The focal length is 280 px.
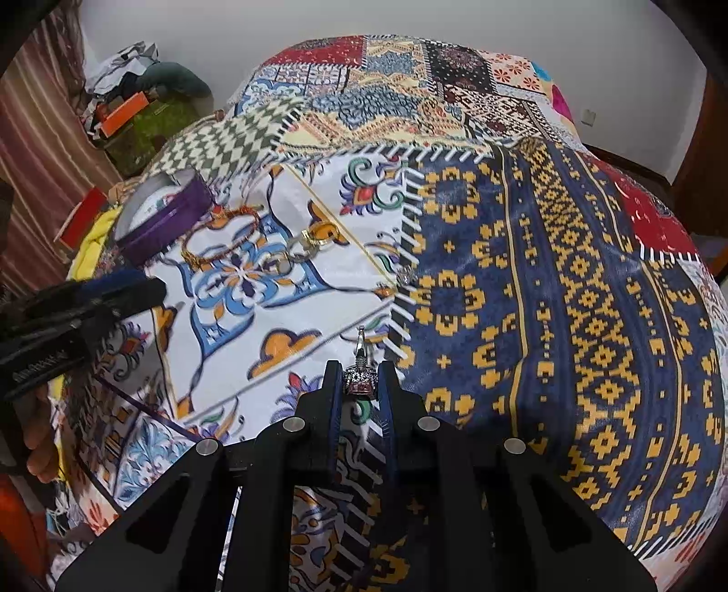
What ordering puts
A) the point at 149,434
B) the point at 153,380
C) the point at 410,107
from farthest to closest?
the point at 410,107 > the point at 153,380 > the point at 149,434

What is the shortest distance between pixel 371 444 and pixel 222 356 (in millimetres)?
90

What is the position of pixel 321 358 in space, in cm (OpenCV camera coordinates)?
(-1.6, 2.7, 13.3)

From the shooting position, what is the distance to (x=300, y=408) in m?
0.089

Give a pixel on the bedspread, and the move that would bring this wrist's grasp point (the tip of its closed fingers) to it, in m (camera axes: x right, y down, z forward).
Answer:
(546, 296), offset (0.089, -0.039, -0.019)

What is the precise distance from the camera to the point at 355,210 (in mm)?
177

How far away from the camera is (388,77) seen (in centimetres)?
41.8

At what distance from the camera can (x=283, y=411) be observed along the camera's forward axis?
0.120 metres

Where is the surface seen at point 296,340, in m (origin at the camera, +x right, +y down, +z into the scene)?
(-0.029, 0.020, 0.140)

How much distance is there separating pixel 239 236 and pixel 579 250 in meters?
0.214

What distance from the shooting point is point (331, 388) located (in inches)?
3.88

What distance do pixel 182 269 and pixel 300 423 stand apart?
0.160 m

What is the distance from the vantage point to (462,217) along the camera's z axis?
6.19 inches

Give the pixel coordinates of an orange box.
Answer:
(123,114)

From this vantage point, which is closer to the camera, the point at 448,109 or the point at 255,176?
the point at 255,176

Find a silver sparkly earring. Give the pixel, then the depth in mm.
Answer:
(361, 378), 123 mm

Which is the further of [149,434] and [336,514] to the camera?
[149,434]

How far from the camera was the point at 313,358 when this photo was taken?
0.439 ft

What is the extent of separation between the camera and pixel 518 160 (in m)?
0.163

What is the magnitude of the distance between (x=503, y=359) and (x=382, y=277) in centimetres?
8.3
